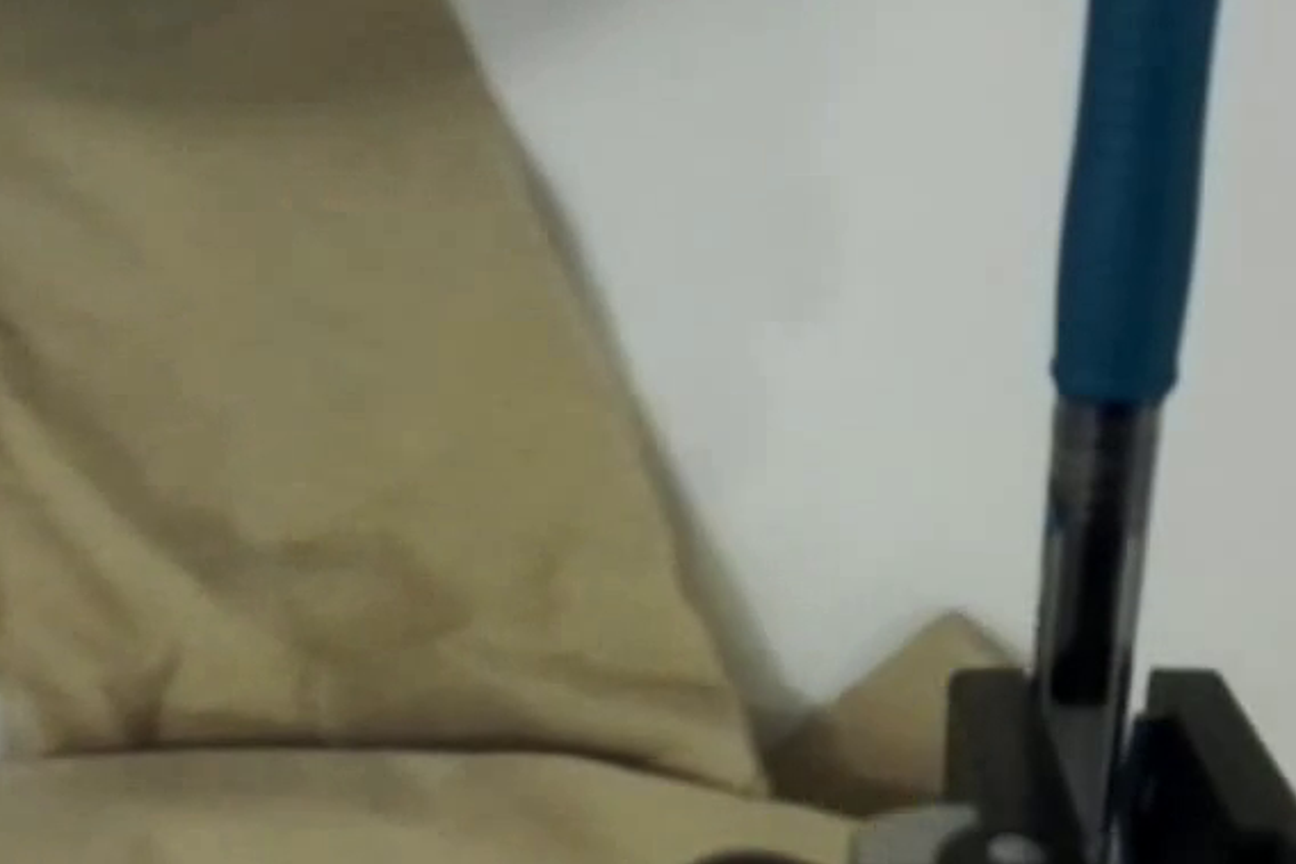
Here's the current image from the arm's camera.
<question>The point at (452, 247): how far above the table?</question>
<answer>About 0.0 cm.</answer>
